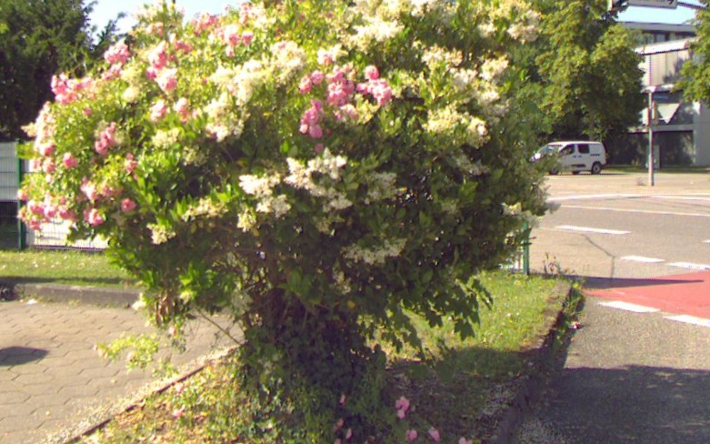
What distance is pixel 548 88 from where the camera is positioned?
195 ft

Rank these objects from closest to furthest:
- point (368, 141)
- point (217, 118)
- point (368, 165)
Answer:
1. point (217, 118)
2. point (368, 165)
3. point (368, 141)

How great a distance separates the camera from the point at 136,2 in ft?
15.6

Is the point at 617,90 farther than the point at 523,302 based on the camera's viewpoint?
Yes

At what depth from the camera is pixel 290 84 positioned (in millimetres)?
3573

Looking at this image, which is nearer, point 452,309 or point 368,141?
point 368,141

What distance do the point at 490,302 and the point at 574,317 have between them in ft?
2.21

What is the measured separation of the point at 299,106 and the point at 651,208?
612 inches

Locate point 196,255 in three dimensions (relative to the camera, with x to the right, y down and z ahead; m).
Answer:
(-0.78, 0.15, 4.38)

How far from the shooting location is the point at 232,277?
457 cm

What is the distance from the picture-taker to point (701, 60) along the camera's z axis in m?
72.9

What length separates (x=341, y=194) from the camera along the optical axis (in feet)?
11.0

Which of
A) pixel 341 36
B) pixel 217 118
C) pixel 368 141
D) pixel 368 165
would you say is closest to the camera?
pixel 217 118

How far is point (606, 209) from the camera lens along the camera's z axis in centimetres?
1775

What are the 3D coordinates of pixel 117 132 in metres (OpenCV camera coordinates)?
(-0.98, -0.36, 3.63)

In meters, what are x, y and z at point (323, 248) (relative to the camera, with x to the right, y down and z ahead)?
(-0.14, 0.11, 3.73)

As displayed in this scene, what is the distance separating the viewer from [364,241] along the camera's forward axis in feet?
11.9

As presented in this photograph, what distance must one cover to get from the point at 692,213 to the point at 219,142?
1464 centimetres

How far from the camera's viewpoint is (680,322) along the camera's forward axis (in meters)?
7.62

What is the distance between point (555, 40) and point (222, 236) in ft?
192

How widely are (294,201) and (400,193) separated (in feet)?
2.73

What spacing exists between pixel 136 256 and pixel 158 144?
17.5 inches

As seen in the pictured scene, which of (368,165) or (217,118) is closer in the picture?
(217,118)
